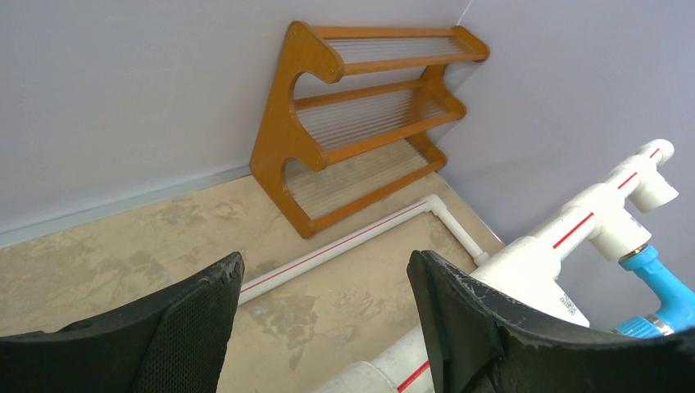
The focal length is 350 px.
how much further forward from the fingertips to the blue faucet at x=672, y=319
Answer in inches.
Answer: approximately 1.2 in
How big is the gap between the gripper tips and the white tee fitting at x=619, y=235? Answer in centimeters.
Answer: approximately 25.2 cm
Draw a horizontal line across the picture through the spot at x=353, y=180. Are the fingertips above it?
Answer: no
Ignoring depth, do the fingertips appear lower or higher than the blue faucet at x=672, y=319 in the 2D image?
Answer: higher
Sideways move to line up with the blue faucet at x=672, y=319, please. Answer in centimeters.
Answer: right by 25.1 cm
